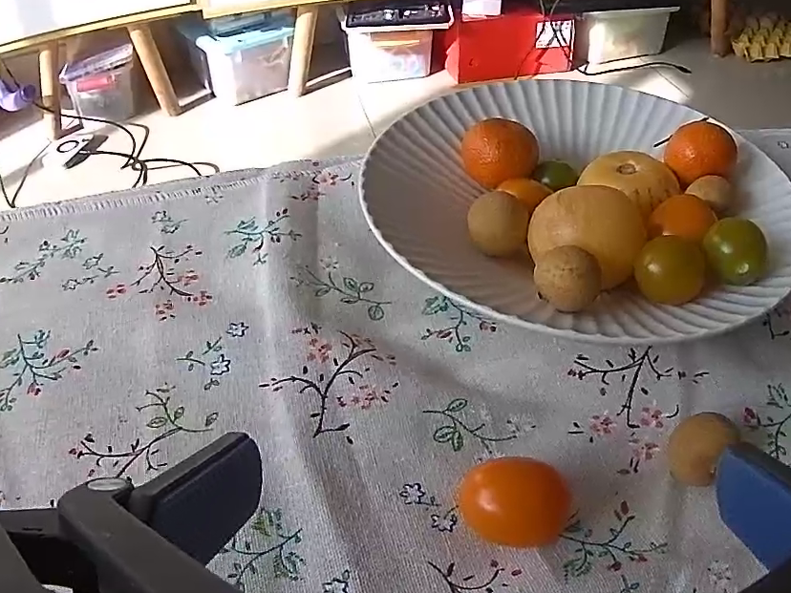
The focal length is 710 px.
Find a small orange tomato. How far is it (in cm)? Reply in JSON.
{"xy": [514, 501], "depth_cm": 21.1}
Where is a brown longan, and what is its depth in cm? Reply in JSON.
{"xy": [698, 446], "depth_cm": 23.4}
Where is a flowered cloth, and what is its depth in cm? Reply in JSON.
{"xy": [130, 315], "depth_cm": 28.3}
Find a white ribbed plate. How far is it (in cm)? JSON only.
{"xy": [390, 210], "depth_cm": 30.4}
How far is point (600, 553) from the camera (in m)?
0.222
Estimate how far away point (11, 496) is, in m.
0.209
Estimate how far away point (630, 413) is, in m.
0.267
